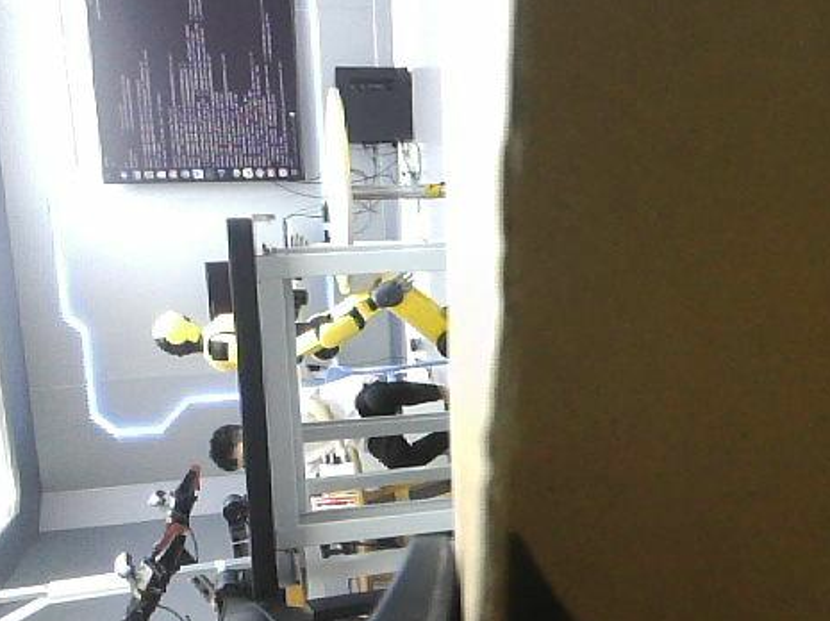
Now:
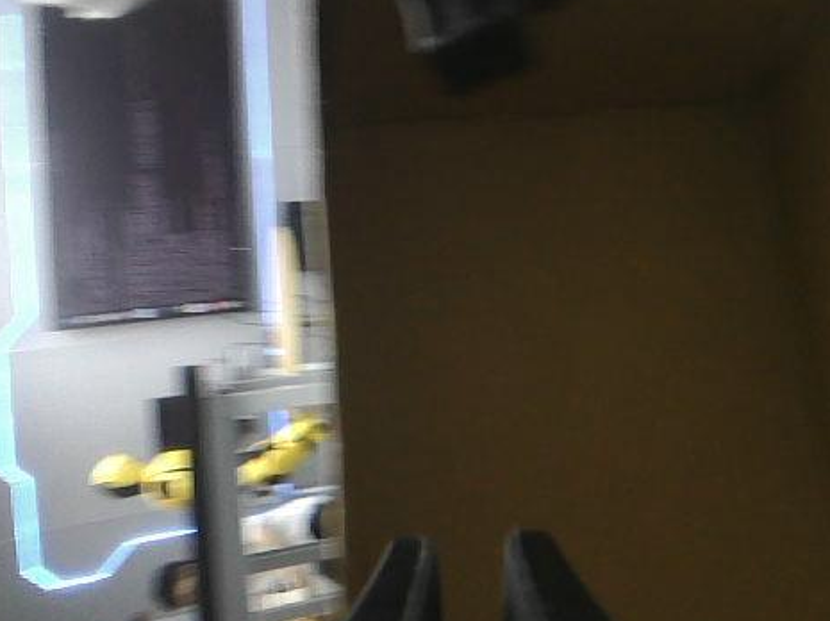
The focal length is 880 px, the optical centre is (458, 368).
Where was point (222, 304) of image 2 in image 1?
[274, 170]
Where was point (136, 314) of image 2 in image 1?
[189, 174]
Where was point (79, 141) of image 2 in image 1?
out of view
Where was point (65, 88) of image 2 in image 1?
out of view
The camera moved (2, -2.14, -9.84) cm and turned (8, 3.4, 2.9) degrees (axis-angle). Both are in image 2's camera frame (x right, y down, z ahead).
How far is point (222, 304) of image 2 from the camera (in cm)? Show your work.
Same point in image 1: (274, 170)
Lens distortion: small
Without the rotation = (274, 170) rotated by (-8, -3.4, -2.9) degrees = (216, 305)
Parallax in x = 216 - 222 = -6 px, too small to triangulate
Estimated depth: about 467.6 cm
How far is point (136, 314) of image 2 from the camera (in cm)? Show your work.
Same point in image 1: (189, 174)
Lens distortion: small
Without the rotation = (189, 174) rotated by (-8, -3.4, -2.9) degrees = (130, 312)
Parallax in x = 130 - 136 = -6 px, too small to triangulate
Estimated depth: about 455.6 cm
